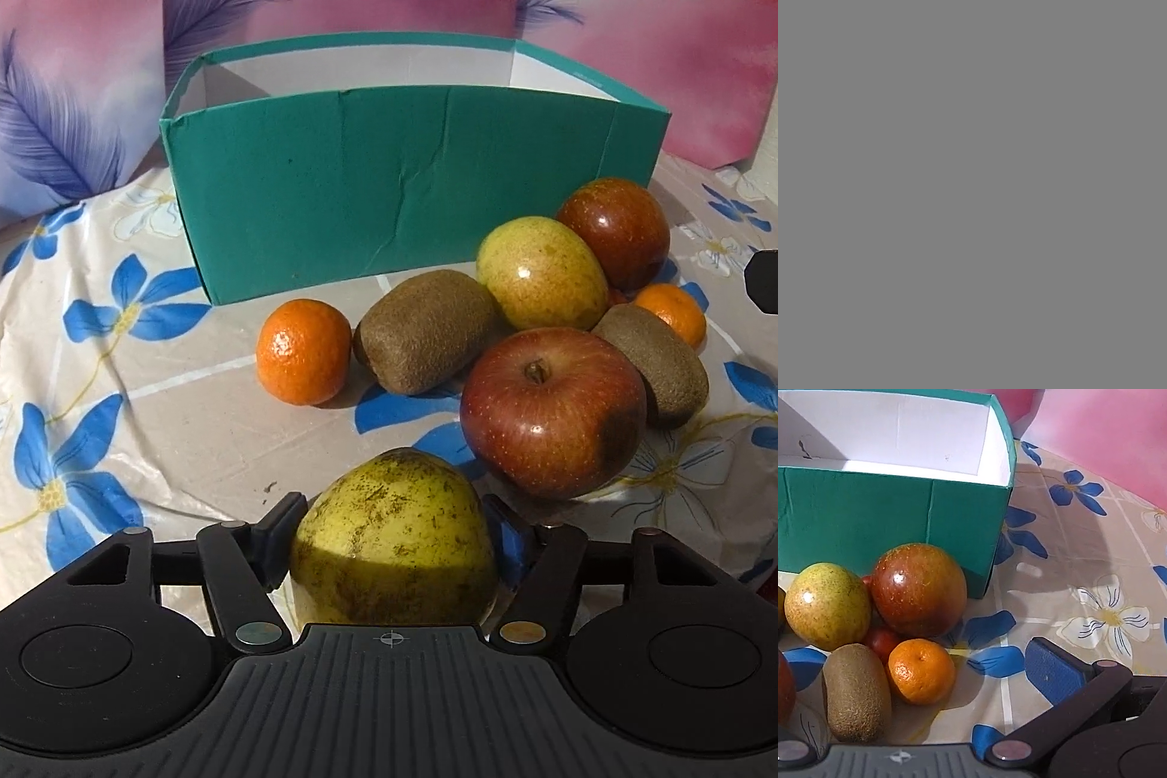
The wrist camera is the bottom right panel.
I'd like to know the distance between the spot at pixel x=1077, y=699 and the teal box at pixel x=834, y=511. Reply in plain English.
0.227m or so.
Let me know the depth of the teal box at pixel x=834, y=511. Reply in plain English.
Looks like 0.254m.
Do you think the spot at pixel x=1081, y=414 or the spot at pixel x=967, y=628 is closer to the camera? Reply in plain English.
That's the spot at pixel x=967, y=628.
